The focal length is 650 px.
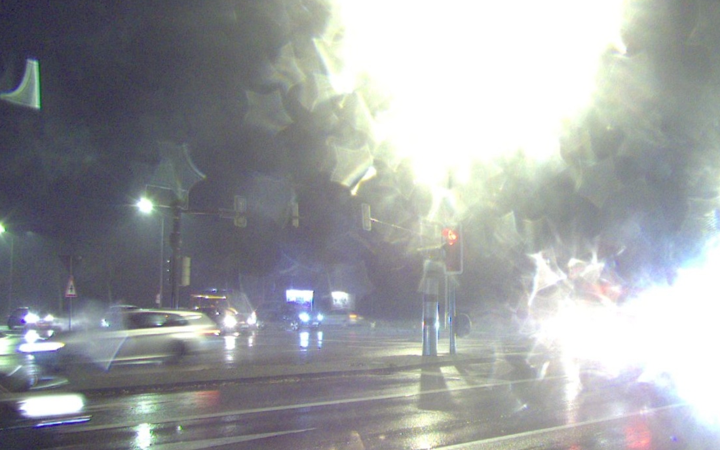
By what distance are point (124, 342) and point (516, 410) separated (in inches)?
436

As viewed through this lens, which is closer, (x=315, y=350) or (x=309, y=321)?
(x=315, y=350)

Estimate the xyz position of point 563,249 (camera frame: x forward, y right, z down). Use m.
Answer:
(47.62, 15.30, 1.78)

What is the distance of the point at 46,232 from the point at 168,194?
60640mm

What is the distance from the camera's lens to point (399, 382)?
35.6 feet

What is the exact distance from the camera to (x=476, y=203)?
683 inches

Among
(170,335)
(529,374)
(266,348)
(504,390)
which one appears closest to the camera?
(504,390)

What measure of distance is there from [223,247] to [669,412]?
57162mm

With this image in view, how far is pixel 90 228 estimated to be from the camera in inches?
2871

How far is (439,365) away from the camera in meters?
14.0

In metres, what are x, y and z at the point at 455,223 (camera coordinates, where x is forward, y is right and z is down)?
(17.14, 2.56, -0.05)

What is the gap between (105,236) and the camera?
239 feet

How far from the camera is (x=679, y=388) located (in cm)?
985

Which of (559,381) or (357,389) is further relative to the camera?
(559,381)

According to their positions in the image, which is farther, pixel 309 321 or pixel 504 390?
pixel 309 321

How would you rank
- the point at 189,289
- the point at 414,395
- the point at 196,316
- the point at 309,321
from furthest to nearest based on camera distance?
the point at 189,289 > the point at 309,321 > the point at 196,316 > the point at 414,395

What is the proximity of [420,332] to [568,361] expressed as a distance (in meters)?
6.06

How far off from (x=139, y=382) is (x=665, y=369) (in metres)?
10.3

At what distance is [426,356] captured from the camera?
15405 mm

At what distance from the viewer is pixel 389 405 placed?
8646mm

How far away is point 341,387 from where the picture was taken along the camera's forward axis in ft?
34.5

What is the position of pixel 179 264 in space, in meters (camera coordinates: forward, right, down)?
(26.87, -7.36, 1.60)

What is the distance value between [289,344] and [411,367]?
835 centimetres
